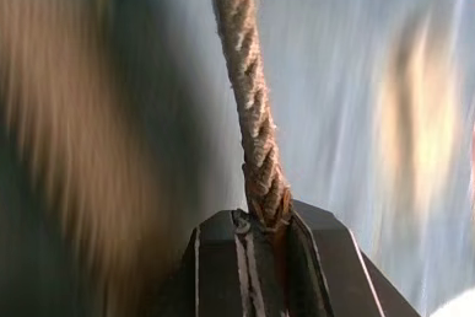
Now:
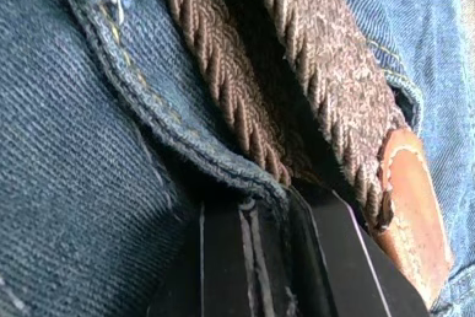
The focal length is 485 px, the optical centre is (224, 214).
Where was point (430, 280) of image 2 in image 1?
hidden
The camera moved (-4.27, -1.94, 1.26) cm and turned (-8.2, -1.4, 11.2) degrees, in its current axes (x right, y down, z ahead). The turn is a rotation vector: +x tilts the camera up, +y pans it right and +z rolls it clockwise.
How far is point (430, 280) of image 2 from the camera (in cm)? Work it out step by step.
Match in image 1: hidden, so can't triangulate
Estimated depth ≈ 11.7 cm
